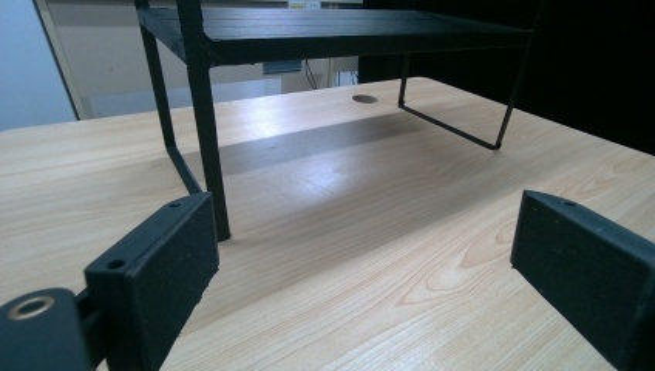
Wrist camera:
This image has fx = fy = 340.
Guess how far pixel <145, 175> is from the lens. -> 36.2 cm
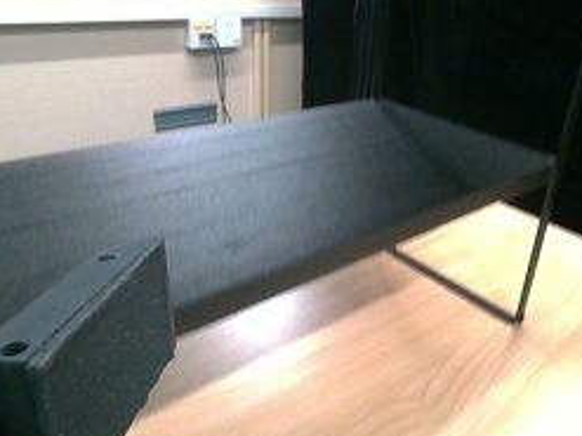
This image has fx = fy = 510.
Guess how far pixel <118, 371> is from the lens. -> 7.7 cm
